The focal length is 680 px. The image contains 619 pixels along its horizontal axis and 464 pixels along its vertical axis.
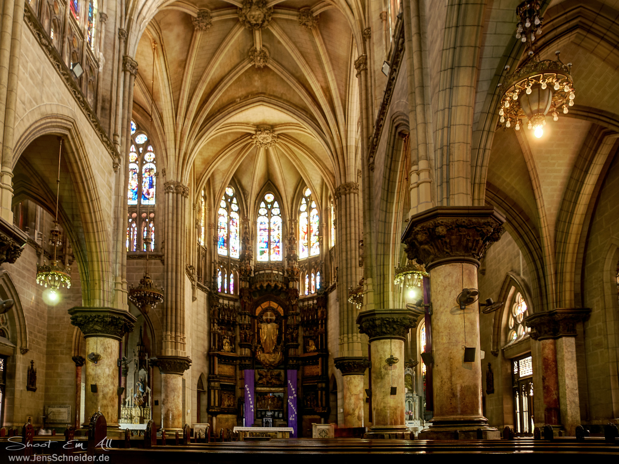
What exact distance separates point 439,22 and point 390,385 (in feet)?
31.9

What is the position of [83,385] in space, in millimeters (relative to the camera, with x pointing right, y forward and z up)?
(-8705, 26078, -5895)

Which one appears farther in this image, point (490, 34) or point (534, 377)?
point (534, 377)

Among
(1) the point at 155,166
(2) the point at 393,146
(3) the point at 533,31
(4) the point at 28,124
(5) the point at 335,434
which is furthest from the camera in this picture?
(1) the point at 155,166

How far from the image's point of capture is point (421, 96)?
12586mm

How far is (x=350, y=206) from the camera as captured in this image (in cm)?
3014

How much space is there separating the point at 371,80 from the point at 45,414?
1657 cm

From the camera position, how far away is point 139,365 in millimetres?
29047

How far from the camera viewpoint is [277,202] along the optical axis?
40156 mm

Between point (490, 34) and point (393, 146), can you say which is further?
point (393, 146)

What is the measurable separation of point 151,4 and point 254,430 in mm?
16894

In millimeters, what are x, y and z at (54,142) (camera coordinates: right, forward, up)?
(-6146, 16359, 2163)

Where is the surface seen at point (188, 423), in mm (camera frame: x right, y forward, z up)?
(-5369, 30188, -8527)

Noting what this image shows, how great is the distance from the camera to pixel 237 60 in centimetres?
3028

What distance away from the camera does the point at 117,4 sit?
20281 mm

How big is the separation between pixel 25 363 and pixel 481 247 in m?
18.2

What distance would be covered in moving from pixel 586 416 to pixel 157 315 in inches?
697

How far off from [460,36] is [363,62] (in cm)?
1046

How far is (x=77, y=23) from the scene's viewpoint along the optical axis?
17.4m

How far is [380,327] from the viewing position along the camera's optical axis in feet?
59.7

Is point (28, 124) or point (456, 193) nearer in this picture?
point (456, 193)

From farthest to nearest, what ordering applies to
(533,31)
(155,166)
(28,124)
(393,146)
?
(155,166) → (393,146) → (28,124) → (533,31)

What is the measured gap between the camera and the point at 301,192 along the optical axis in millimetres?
39750
